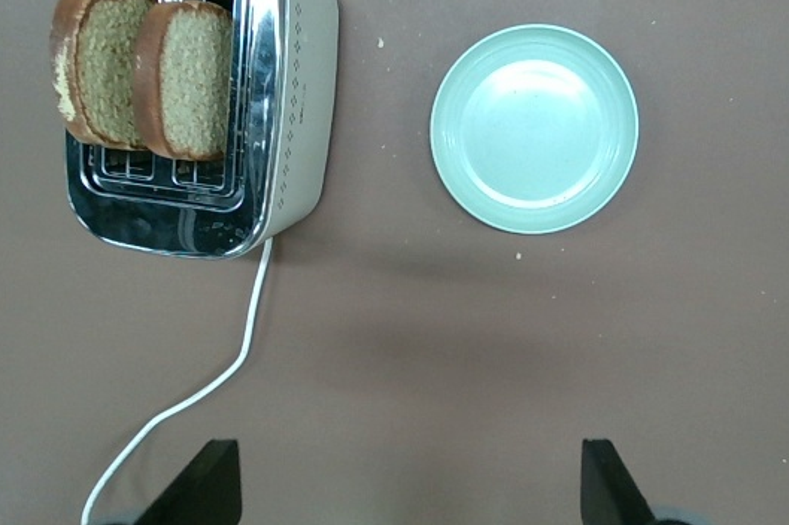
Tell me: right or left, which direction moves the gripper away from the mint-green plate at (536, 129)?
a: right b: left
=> b
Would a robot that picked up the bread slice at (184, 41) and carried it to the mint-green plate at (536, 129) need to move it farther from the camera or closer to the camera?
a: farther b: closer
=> a
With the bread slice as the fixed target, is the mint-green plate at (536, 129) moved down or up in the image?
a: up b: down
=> a
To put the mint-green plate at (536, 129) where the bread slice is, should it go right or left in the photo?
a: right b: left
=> b
